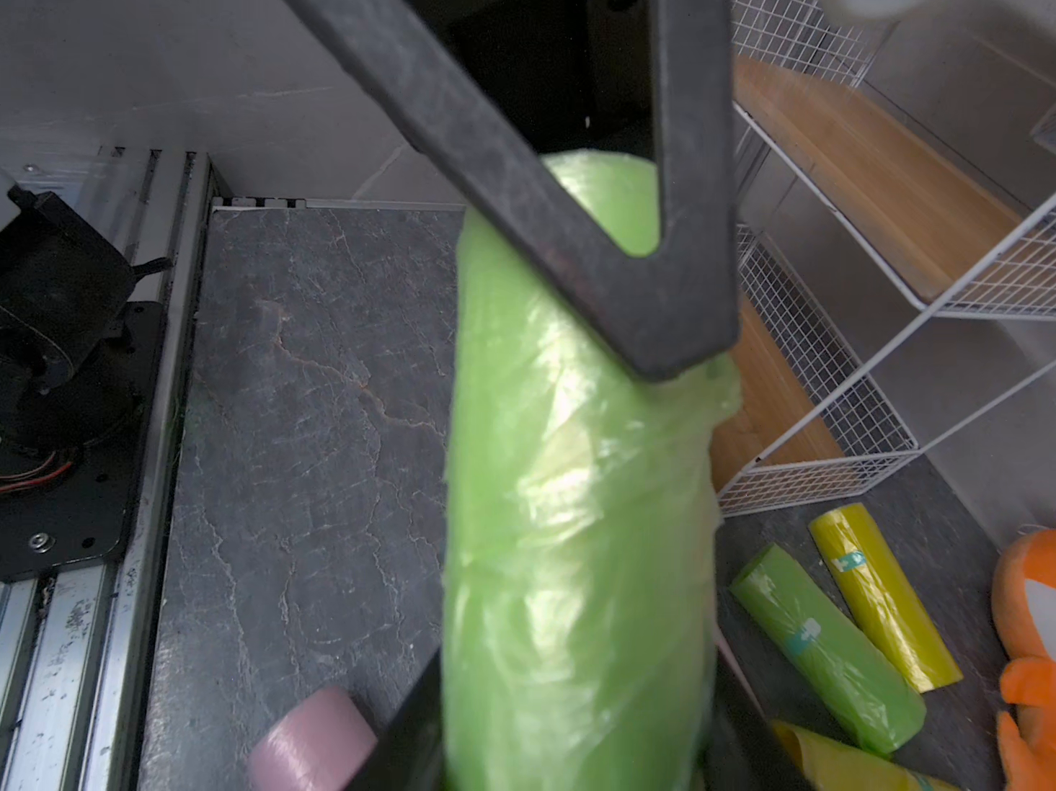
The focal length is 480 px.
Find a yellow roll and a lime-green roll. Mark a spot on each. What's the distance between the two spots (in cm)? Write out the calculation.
Yellow roll: at (886, 609), depth ≈ 37.8 cm
Lime-green roll: at (872, 702), depth ≈ 32.7 cm
Offset across the image ≈ 5.4 cm
Depth offset = 37.8 − 32.7 = 5.1 cm
Straight-line distance = √(offset across the image² + depth offset²) = √(5.4² + 5.1²) = 7.4 cm
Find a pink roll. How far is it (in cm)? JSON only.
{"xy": [310, 753], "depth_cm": 22.7}
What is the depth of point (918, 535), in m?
0.478
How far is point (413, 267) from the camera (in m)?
0.498
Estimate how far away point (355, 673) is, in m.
0.288
